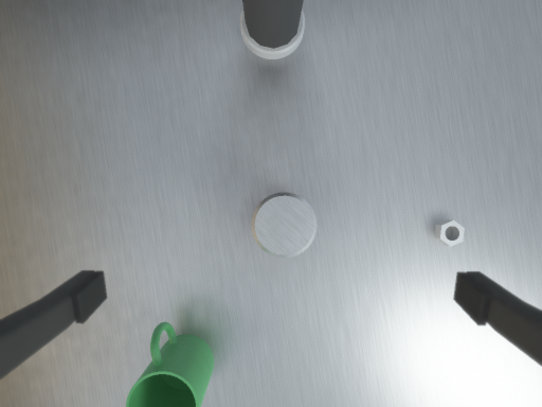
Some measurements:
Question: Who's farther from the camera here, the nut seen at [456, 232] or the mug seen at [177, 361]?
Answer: The nut.

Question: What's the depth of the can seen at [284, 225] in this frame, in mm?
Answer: 393 mm.

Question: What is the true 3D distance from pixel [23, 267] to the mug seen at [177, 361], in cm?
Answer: 27.1 cm.

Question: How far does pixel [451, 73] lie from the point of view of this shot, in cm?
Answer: 50.6 cm.

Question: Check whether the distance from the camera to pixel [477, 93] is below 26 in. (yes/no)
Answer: Yes.

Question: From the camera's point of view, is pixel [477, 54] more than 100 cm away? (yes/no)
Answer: No.

